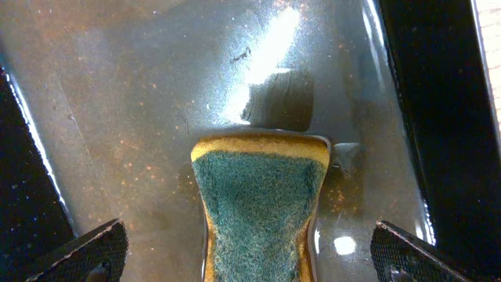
Q1. quick check: the wet black tray @ (117, 93) left or right of the tool tip
A) left
B) right
A1. A

Q2. For this frame, decide whether the end effector is aligned with the sponge @ (262, 195) to within 20 millimeters.
A) Yes
B) No
A2. A

Q3. How far should the end effector advance along its axis to be level with the sponge @ (262, 195) (mm)?
A3. 14 millimeters

Q4. Operator here: in the gripper camera, should I jog up or down to aim at the wet black tray @ (117, 93)?
A) up
B) down
A4. A

